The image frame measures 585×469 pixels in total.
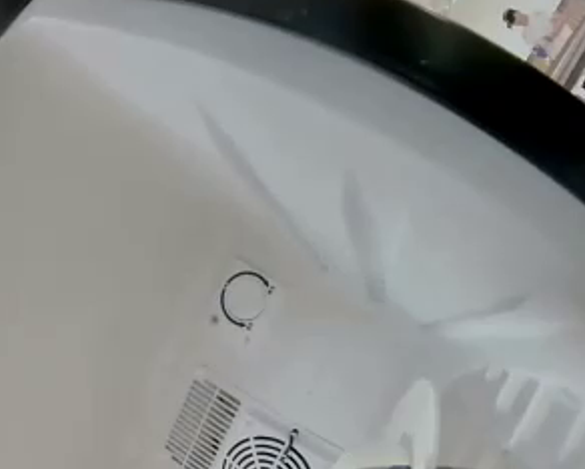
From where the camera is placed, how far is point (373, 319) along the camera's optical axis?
22.1 centimetres

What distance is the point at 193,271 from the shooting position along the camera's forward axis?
25.6cm

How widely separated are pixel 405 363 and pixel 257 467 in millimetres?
151

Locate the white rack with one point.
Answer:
(413, 435)

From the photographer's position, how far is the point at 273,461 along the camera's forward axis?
20.9cm

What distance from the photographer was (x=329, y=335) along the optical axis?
0.23 metres

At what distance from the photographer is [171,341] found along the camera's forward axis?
26.0 centimetres

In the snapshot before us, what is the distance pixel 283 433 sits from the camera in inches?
8.50

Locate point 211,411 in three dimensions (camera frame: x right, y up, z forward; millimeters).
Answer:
(-78, -142, 240)

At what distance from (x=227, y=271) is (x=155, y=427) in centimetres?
15.6

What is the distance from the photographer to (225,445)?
0.23m

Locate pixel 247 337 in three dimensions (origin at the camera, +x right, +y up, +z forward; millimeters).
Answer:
(-40, -81, 248)

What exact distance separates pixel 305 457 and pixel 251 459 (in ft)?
0.15

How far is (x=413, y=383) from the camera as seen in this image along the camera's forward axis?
20.0 cm
